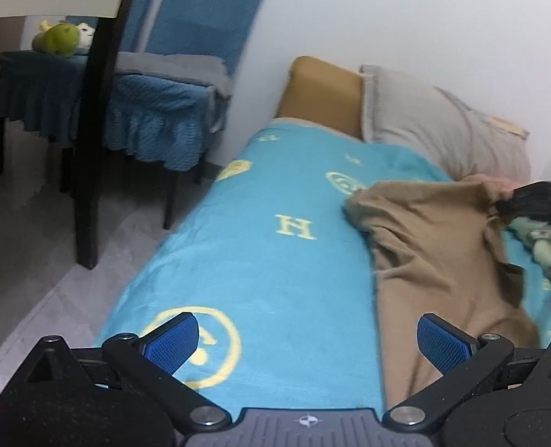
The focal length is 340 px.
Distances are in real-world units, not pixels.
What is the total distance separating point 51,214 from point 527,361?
3.481 feet

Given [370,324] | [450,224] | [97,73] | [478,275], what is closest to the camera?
[370,324]

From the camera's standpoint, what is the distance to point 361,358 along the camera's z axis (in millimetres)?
243

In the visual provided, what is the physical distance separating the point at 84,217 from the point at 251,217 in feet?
1.609

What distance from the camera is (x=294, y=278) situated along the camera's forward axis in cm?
30.9

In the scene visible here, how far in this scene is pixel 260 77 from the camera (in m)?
1.123

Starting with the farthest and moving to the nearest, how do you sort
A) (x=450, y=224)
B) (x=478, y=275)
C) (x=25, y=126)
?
1. (x=25, y=126)
2. (x=450, y=224)
3. (x=478, y=275)

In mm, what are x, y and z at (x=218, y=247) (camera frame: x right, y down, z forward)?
(-55, 23, 323)

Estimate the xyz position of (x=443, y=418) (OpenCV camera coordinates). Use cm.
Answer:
(3.4, 4.0, 5.6)

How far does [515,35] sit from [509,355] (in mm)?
1384

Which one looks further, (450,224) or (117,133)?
(117,133)

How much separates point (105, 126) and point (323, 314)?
567mm

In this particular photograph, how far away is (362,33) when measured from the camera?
1.007 m

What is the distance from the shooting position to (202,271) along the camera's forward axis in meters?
0.289

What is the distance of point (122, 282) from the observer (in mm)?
744

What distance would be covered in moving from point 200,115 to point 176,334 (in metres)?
0.787

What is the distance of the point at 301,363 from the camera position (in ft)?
0.736

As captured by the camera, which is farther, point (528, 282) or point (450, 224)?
point (528, 282)

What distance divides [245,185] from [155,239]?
549 millimetres

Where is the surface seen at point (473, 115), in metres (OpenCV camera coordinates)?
(0.637, -0.362, 0.944)

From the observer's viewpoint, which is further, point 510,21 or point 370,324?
point 510,21

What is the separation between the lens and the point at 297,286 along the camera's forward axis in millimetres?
299

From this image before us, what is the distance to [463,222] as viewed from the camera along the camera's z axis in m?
0.415
